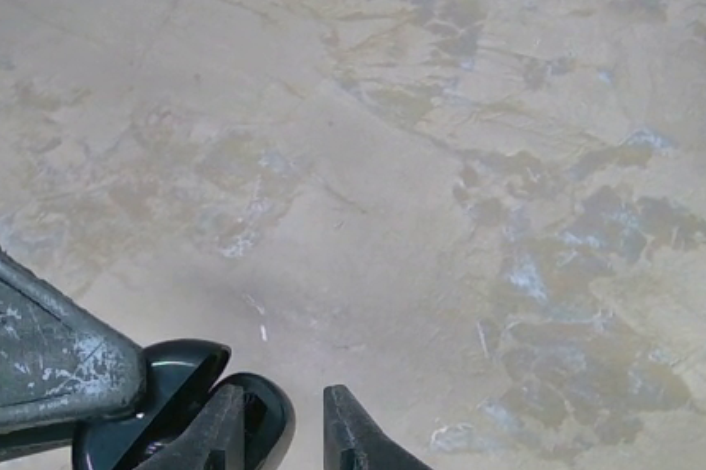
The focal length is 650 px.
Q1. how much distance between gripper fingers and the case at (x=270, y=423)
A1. 0.7 centimetres.

